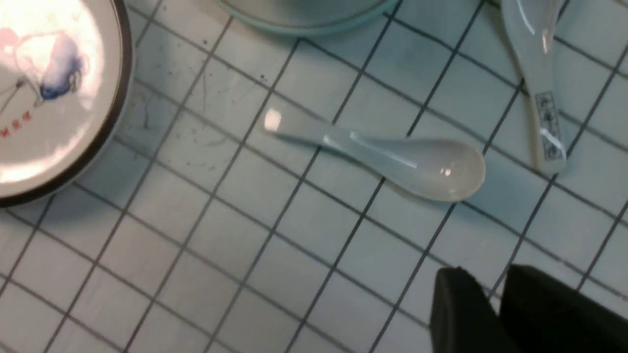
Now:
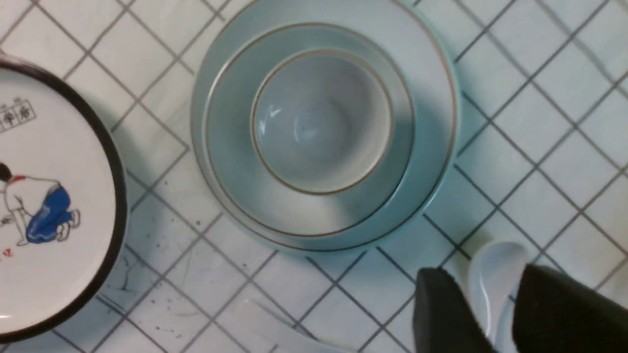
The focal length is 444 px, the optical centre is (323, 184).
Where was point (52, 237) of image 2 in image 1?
[66, 88]
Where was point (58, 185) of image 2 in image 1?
[63, 35]
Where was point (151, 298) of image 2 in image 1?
[176, 133]
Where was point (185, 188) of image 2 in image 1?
[185, 11]
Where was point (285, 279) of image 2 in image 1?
[308, 81]
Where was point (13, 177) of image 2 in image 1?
[19, 39]
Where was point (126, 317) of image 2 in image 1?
[154, 160]
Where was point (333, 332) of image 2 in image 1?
[371, 125]
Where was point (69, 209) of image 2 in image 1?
[78, 55]
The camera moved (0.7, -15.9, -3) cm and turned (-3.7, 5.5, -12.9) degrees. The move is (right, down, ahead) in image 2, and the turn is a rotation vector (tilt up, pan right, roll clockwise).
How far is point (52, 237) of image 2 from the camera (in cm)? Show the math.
Match in image 1: (66, 88)
Lens distortion: small
Without the rotation = (66, 88) rotated by (3.7, -5.5, 12.9) degrees = (34, -14)
Shift in y = -14 - 237 = -251 px
Pixels from centre = -14 - 184 = -198 px
Depth = (focal length × move down - pixels from centre × move ahead) / shift = (444 × (-15.9) - (-198) × (-3)) / (-251) = (-7059.6 - 594) / (-251) = -7653.6 / (-251) = 30.5 cm
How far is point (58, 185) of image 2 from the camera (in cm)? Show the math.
Match in image 1: (63, 35)
Lens distortion: small
Without the rotation = (63, 35) rotated by (3.7, -5.5, 12.9) degrees = (42, -73)
Shift in y = -73 - 185 = -258 px
Pixels from centre = -73 - 184 = -257 px
Depth = (focal length × move down - pixels from centre × move ahead) / shift = (444 × (-15.9) - (-257) × (-3)) / (-258) = (-7059.6 - 771) / (-258) = -7830.6 / (-258) = 30.4 cm
